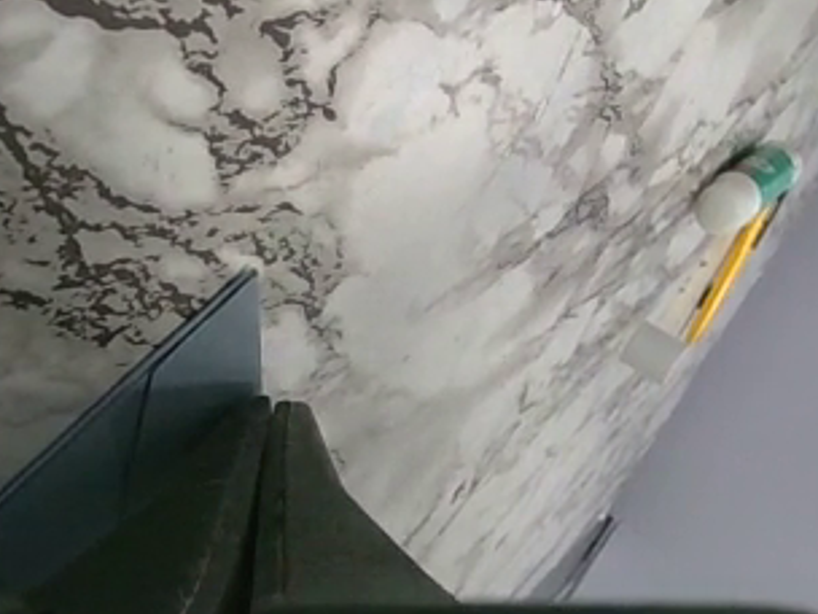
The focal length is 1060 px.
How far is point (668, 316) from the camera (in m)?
0.493
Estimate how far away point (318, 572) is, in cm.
8.5
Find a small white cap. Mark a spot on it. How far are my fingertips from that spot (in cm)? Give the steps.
Where the fingertips would meet: pixel (265, 424), depth ≈ 14.9 cm
Small white cap: pixel (730, 197), depth ≈ 35.8 cm
Forward = object depth - fingertip depth = 35.8 - 14.9 = 20.9 cm
Right of the fingertips ≈ 14.9 cm
Down from the fingertips ≈ -5.0 cm
Straight-line distance = √(forward² + right² + down²) = √(20.9² + 14.9² + (-5.0)²) = 26.1 cm
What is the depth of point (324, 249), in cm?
14.2
